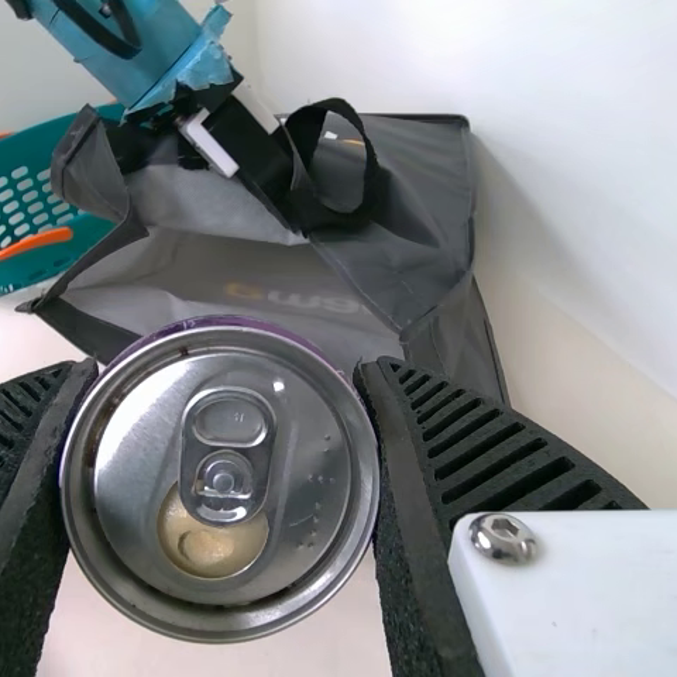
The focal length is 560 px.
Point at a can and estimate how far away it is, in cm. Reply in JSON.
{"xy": [219, 480], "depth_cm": 9.0}
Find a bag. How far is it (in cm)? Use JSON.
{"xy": [354, 257], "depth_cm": 27.7}
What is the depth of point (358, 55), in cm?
65.4
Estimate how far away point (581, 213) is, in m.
0.469
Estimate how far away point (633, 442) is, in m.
0.440
